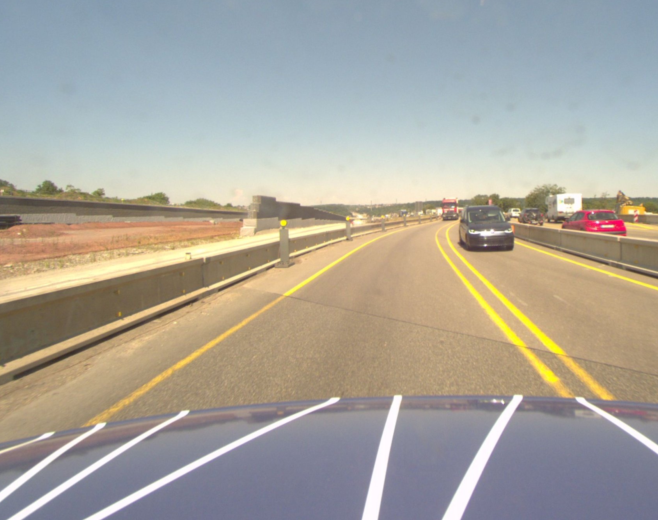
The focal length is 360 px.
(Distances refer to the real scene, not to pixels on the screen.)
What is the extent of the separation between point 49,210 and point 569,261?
83324 mm

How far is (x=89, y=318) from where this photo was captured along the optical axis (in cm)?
528

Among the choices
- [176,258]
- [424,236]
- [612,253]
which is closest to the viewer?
[612,253]

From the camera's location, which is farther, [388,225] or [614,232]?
[388,225]

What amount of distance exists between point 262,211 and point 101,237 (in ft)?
53.8

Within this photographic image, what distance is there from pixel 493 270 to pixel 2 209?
251ft

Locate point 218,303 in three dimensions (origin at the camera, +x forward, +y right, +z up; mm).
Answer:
(7895, -2106, -827)

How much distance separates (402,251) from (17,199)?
73.3m

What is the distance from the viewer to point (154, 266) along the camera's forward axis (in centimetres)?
1566

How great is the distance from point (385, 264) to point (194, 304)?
6.25m

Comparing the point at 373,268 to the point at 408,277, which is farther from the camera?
the point at 373,268

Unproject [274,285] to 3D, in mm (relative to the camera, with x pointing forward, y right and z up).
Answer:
(9455, -1229, -597)

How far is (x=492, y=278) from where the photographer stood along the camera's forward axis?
27.5 ft

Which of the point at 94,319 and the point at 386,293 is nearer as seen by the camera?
the point at 94,319

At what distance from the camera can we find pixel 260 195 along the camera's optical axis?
157ft

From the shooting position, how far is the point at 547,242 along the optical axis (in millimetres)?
12758

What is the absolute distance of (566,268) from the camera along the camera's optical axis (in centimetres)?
901

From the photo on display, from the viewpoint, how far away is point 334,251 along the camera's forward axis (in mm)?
17124

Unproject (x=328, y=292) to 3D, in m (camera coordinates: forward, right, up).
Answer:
(8.14, 0.09, -0.70)

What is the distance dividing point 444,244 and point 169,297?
14.3 m

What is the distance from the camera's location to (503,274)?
8.89 meters

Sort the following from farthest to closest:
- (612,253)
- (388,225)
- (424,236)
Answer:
(388,225) → (424,236) → (612,253)

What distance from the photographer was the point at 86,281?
41.9 ft
